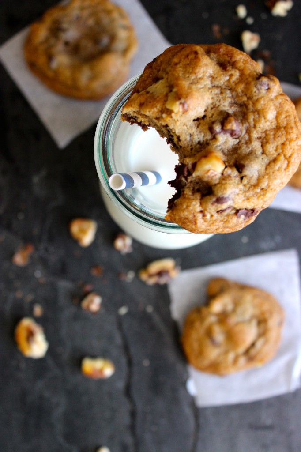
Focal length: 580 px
how big is the scattered nut fragment located at (31, 338) lengthwise 3.4 centimeters
What's the range from the camera to the glass of milk? 38.7 centimeters
Determine whether the golden brown cookie located at (232, 328) is narrower than 4 centimeters. No
I'd like to know the width of the scattered nut fragment located at (31, 338). 2.3 centimeters
which one is more distant the blue and white striped straw located at (133, 179) or the scattered nut fragment located at (31, 338) The scattered nut fragment
